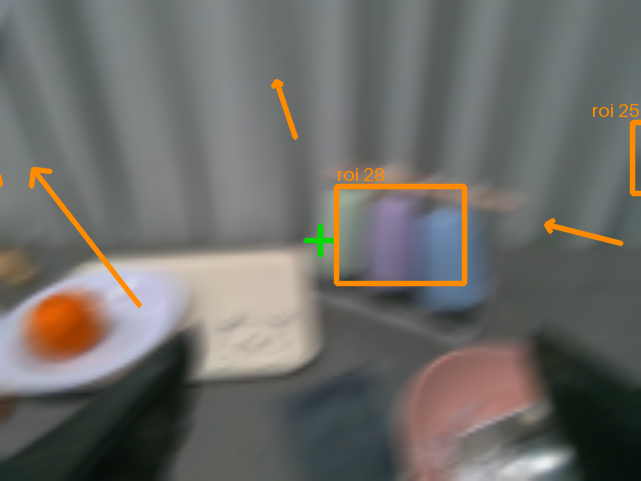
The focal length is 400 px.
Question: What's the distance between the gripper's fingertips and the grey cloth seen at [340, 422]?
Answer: 34.1 centimeters

